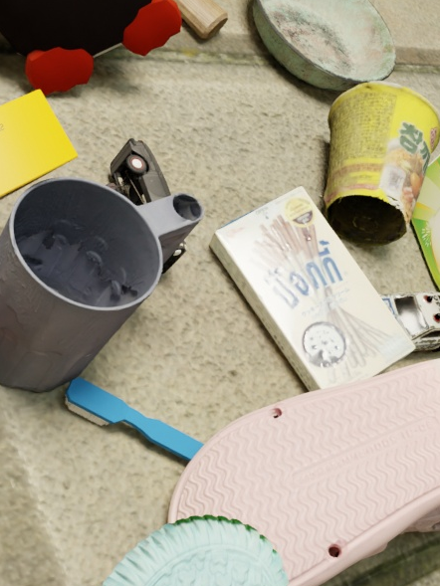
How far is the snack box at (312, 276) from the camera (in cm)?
66.2
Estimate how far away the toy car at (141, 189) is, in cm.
62.6
